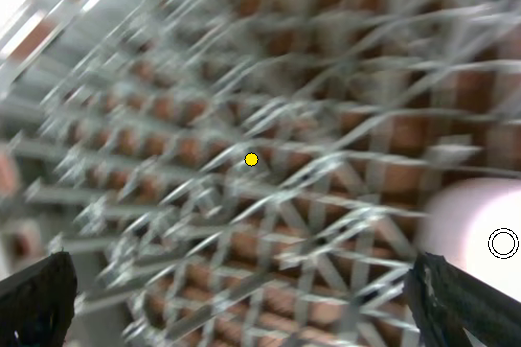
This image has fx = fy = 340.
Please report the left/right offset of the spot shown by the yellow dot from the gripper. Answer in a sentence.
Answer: To be in line with the spot shown by the yellow dot, the fingertips should slide 1.1 cm right.
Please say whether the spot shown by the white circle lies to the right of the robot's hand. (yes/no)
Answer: yes
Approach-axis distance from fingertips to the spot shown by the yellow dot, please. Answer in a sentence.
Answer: Looking down the gripper's axis, the fingertips are behind the spot shown by the yellow dot by 19.9 cm.
